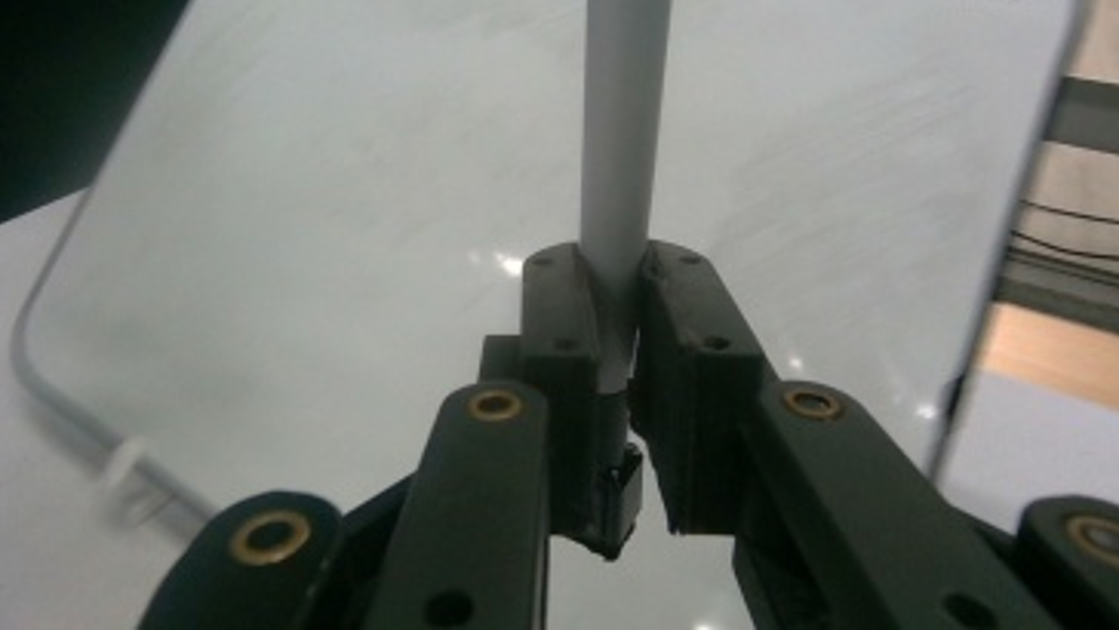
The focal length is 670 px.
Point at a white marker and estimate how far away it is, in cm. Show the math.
Position in the image: (625, 124)
Edge pixels: (586, 113), (659, 115)
Span in the image = sqrt((659 - 586)^2 + (115 - 113)^2) = 73 px
Physical span ≈ 1.0 cm
Distance from the camera = focal length * physical span / span in the image = 670 * 1.0 / 73 = 9.2 cm
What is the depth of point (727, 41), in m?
0.243
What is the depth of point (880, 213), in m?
0.207
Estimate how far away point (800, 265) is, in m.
0.211
